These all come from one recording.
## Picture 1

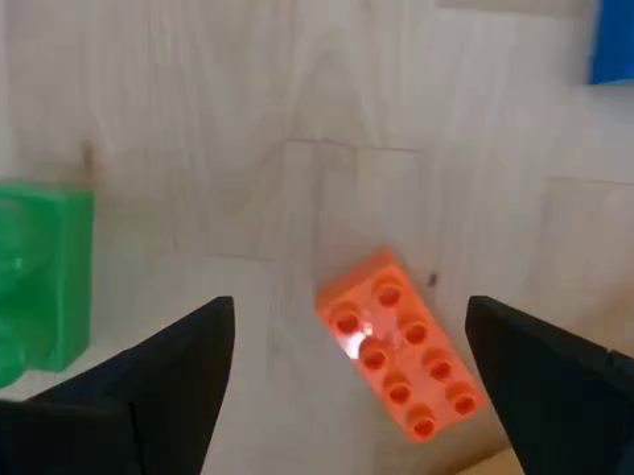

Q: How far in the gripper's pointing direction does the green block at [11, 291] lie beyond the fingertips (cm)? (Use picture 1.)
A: 2 cm
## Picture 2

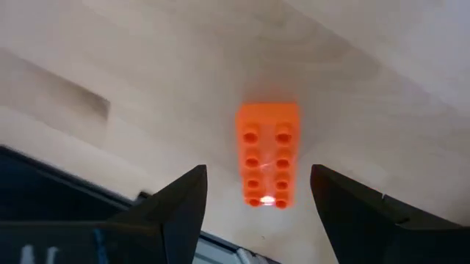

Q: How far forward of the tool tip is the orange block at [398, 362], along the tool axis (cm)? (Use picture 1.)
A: 2 cm
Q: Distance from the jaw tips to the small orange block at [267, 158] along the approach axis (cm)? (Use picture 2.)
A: 3 cm
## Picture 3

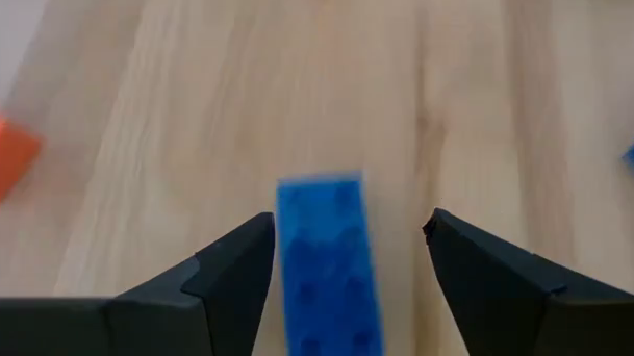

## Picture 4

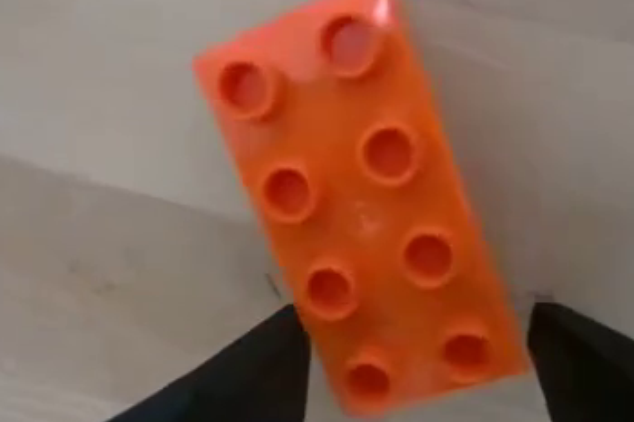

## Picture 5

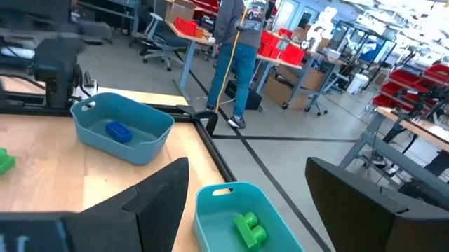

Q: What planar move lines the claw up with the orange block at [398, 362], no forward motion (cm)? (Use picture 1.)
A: Right 2 cm / down 3 cm
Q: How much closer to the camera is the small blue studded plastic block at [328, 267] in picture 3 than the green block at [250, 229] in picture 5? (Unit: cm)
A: 30 cm
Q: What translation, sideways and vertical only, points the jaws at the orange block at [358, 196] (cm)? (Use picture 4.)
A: Left 1 cm / up 3 cm
